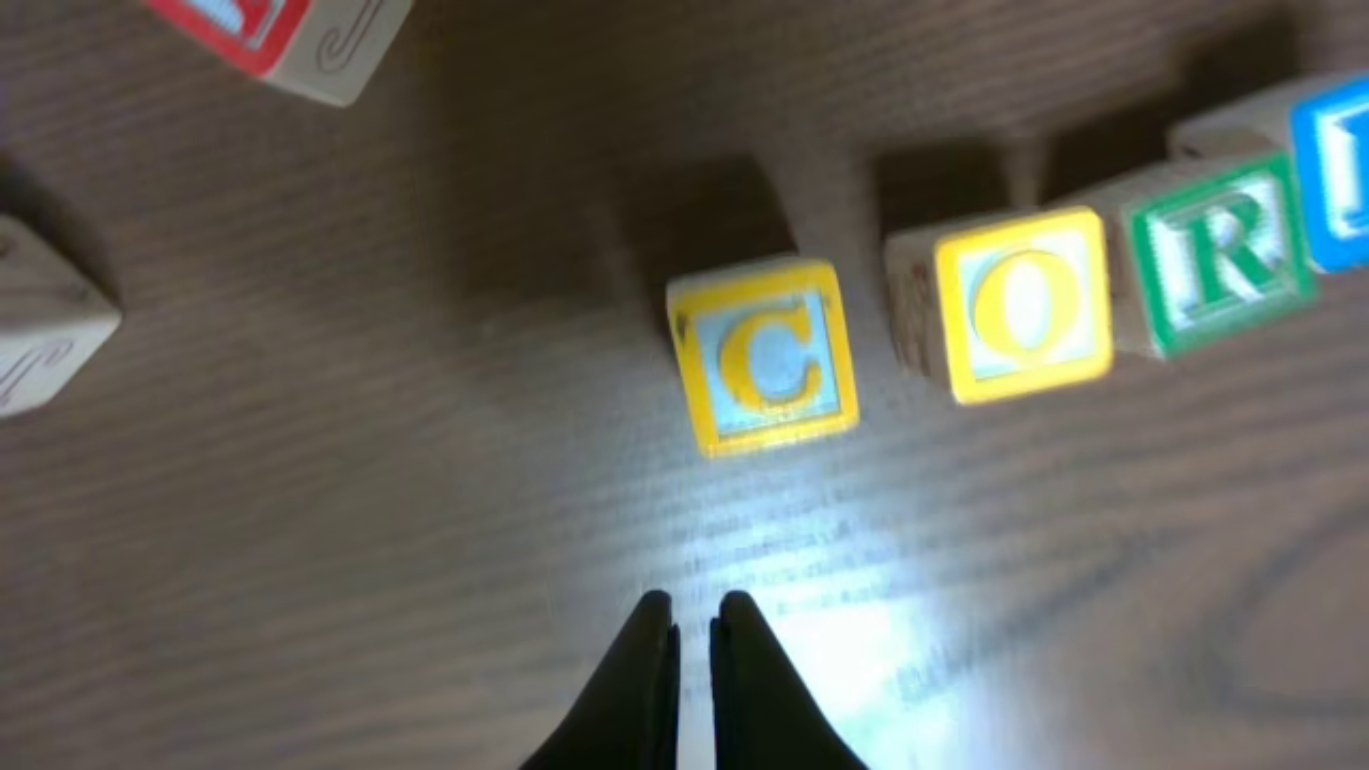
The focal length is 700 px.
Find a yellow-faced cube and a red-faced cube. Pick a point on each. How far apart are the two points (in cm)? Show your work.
Yellow-faced cube: pixel (758, 317), depth ≈ 12.1 cm
Red-faced cube: pixel (306, 43), depth ≈ 11.3 cm
Gap in the image plane ≈ 8.7 cm
Depth gap = 12.1 − 11.3 = 0.8 cm
Total distance = √(gap in the image plane² + depth gap²) = √(8.7² + 0.8²) = 8.7 cm
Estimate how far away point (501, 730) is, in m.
0.171
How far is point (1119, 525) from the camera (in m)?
0.165
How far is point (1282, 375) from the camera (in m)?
0.158
